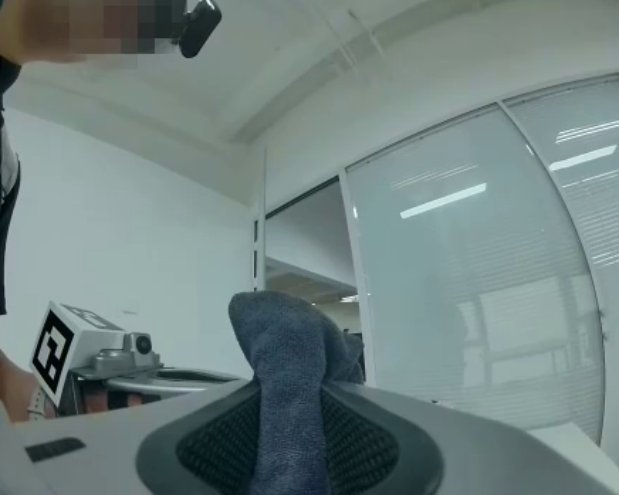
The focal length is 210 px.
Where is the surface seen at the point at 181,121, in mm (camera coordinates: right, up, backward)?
(-1169, 1221, -1685)

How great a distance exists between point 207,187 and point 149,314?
1.120m

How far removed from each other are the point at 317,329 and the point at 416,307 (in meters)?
1.034

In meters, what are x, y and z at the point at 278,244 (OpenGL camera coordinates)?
(-0.274, 0.028, -1.918)

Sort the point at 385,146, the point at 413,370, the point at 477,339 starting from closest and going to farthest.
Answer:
the point at 477,339 → the point at 413,370 → the point at 385,146

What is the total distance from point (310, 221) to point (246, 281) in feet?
2.364

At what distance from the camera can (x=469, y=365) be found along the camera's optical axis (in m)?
0.739

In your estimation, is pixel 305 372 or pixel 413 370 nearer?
pixel 305 372

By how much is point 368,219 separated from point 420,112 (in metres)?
0.774

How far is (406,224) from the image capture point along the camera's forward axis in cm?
110.8

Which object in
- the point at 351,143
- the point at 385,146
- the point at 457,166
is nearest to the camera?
the point at 457,166

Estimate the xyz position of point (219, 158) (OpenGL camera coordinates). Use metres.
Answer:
(-0.863, 0.894, -1.937)

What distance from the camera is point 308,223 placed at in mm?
1776

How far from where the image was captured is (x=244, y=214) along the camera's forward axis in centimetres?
192.6

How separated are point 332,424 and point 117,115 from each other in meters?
2.201

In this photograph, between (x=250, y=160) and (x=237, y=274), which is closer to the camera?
(x=237, y=274)

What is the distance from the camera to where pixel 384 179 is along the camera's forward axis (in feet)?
4.139

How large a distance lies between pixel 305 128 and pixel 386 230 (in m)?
1.278

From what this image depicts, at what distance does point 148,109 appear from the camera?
1.430 metres

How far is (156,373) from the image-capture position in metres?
0.142

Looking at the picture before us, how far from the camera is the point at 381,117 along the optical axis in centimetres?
136.8

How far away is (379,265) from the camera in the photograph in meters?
1.139

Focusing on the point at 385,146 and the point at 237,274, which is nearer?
the point at 385,146
